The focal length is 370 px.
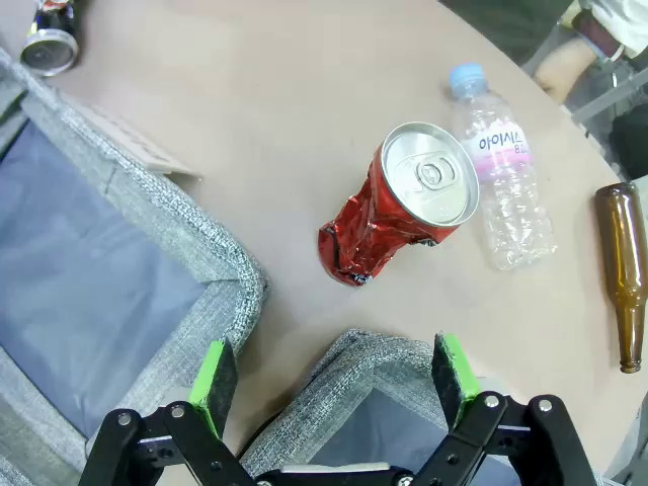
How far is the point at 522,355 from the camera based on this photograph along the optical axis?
0.277 metres

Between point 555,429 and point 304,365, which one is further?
point 304,365

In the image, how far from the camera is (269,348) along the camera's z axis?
248 mm

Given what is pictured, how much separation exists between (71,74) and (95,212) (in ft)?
0.471

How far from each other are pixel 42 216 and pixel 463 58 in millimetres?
396

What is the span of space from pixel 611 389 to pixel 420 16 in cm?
43.7

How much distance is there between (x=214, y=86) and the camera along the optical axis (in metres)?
0.266

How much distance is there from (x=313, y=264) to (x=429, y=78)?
19.7 centimetres

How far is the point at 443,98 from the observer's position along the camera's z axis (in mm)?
296

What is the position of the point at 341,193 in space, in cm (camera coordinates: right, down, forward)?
(1.2, -4.1, 27.0)

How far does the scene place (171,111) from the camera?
0.258 m

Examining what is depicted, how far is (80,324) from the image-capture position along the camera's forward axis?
22.0 cm

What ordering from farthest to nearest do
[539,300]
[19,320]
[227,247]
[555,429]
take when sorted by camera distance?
1. [539,300]
2. [19,320]
3. [227,247]
4. [555,429]

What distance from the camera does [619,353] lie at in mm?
297

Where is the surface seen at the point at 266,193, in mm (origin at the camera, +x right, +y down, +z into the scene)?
(-42, -40, 261)

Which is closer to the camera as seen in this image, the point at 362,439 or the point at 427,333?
the point at 362,439

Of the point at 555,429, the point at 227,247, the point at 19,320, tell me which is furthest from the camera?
the point at 19,320

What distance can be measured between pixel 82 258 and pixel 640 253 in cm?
48.7

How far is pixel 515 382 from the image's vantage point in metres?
0.273

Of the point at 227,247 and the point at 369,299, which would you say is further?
the point at 369,299

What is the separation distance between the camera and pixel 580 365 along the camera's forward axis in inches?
11.29

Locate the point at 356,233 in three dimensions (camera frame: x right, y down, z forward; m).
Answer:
(0.018, -0.009, 0.202)

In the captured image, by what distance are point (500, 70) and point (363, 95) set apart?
0.524 feet
